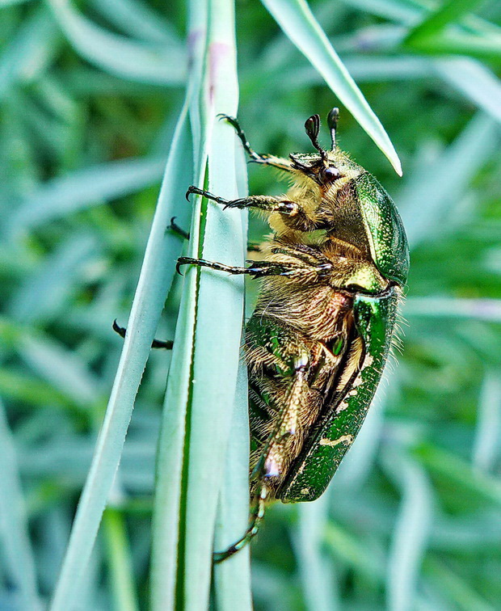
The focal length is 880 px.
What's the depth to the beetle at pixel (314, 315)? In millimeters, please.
Looks like 43 millimeters.

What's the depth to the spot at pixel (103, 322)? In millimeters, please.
Looks like 63 millimeters.

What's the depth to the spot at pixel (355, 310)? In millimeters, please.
Looks like 42 millimeters.

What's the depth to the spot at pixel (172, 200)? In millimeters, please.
Looks like 36 millimeters.

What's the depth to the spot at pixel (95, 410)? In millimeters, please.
Looks like 62 millimeters.

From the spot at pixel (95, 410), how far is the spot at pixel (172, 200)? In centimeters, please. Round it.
Approximately 3 centimeters.

